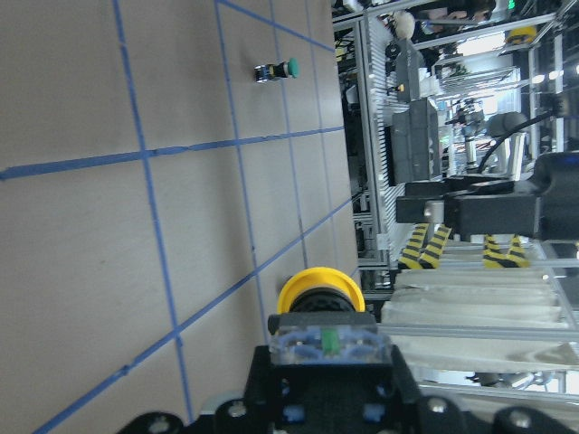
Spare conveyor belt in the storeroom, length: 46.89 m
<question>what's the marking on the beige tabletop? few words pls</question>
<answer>blue grid lines</answer>
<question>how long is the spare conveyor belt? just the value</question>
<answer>46.89 m</answer>
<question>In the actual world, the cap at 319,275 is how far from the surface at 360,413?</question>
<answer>8 centimeters.</answer>
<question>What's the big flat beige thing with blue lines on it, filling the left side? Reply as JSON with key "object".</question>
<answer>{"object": "tabletop"}</answer>
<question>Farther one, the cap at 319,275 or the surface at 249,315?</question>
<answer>The surface at 249,315.</answer>
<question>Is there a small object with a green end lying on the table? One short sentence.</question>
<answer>Yes, a small object with a green end is on the table.</answer>
